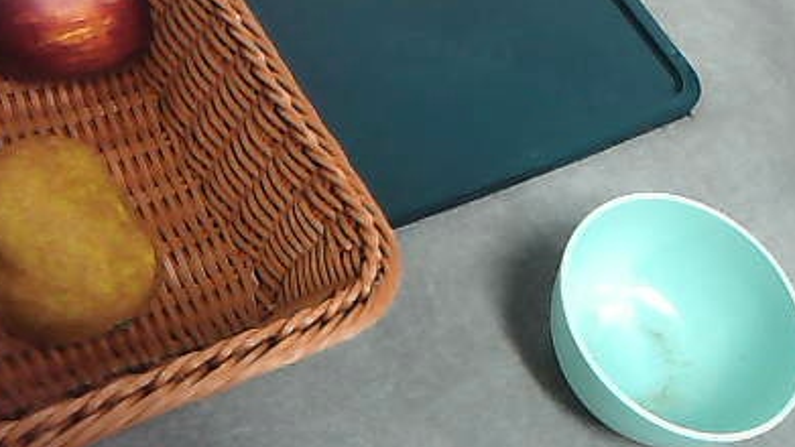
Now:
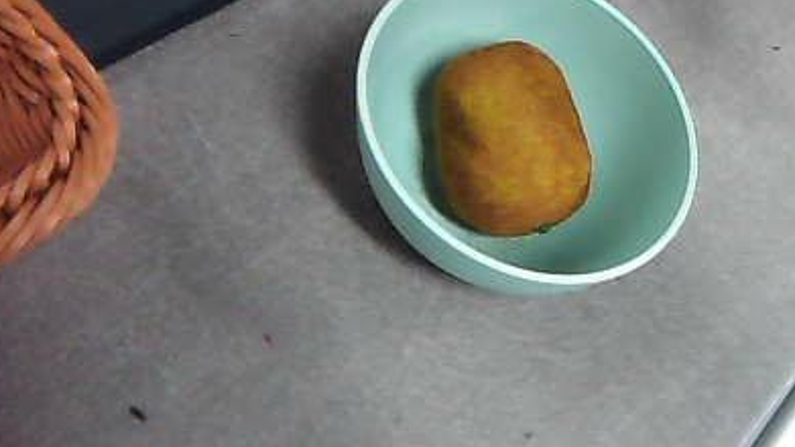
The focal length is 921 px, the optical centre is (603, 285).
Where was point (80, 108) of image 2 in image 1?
[381, 257]
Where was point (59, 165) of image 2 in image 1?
[362, 293]
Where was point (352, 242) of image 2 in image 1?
[526, 389]
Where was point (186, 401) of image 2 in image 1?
out of view
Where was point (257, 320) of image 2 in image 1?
[449, 435]
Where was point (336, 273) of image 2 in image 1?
[511, 410]
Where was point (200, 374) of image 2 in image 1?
out of view
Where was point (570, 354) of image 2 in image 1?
out of view
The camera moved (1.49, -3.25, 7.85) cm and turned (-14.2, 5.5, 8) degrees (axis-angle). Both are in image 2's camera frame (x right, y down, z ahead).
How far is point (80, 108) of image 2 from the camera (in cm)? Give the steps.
In image 1: (381, 257)
Lens distortion: small
Without the rotation = (381, 257) rotated by (14.2, -5.5, -8) degrees = (256, 59)
Shift in x = 256 - 80 = 176 px
Pixels from centre = 256 - 603 = -347 px
Depth = (focal length * move right - pixels from centre * move ahead) / shift = (921 * 1.49 - (-347) * 7.85) / 176 = (1372.29 - (-2723.95)) / 176 = 4096.24 / 176 = 23.3 cm
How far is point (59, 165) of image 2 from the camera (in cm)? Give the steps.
In image 1: (362, 293)
Lens distortion: small
Without the rotation = (362, 293) rotated by (14.2, -5.5, -8) degrees = (244, 100)
Shift in x = 244 - 59 = 185 px
Pixels from centre = 244 - 603 = -359 px
Depth = (focal length * move right - pixels from centre * move ahead) / shift = (921 * 1.49 - (-359) * 7.85) / 185 = (1372.29 - (-2818.15)) / 185 = 4190.44 / 185 = 22.7 cm
